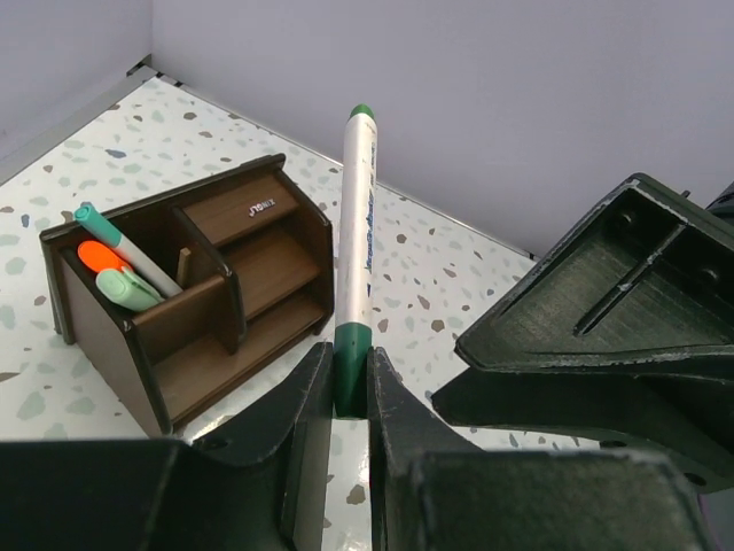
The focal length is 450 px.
I'm trying to tell which is farther from the camera, the teal cap near column 87, row 217 or the organizer near column 258, row 287.

organizer

which one closer to camera, the pale green marker near column 352, row 339 or the green cap near column 362, row 109?

pale green marker

Teleop here, how wide is the pale green marker near column 352, row 339 so I can set the jaws in centimeters? Leave out the unit.

1.1

How much is the distance from the organizer near column 258, row 287 to the pale green marker near column 352, row 339 in centimeters? Leave out the unit.

24.8

